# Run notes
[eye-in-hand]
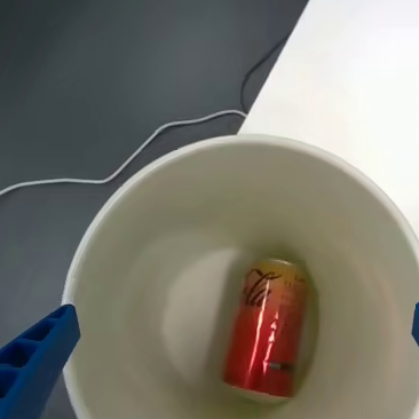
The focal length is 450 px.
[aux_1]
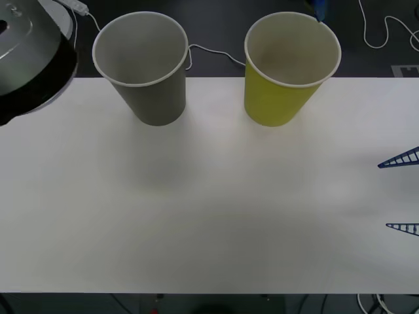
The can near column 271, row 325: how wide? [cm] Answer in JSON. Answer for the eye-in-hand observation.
{"answer_cm": 6.1}

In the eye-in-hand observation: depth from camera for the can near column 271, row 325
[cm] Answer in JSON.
{"answer_cm": 37.7}

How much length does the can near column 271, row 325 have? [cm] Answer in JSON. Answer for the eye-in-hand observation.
{"answer_cm": 11.2}

